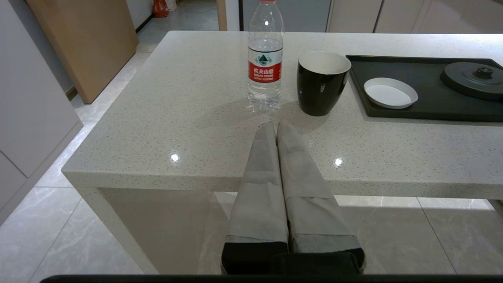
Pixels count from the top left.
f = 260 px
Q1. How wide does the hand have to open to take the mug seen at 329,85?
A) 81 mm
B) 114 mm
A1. A)

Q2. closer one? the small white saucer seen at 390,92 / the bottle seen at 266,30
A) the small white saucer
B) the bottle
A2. B)

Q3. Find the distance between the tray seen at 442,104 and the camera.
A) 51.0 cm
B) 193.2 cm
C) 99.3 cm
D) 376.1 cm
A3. A)

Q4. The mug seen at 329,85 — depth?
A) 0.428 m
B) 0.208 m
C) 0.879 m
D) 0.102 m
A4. A)

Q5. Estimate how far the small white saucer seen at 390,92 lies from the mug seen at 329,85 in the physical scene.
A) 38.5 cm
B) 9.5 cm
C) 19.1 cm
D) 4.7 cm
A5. C)

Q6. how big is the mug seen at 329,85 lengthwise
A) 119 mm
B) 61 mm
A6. A)

